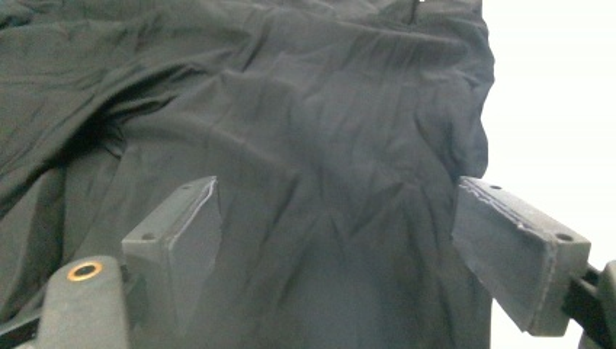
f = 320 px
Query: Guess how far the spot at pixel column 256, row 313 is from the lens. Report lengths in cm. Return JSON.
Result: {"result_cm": 12.6}
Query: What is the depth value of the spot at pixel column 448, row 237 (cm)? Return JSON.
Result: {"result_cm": 14.4}
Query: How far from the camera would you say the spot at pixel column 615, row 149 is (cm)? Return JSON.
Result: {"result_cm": 17.2}
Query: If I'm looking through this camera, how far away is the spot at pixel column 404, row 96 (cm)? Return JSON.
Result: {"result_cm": 19.8}
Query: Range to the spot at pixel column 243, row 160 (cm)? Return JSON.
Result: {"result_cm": 17.0}
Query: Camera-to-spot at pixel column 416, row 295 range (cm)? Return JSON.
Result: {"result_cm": 12.9}
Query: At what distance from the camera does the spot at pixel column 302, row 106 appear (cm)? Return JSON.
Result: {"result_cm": 19.3}
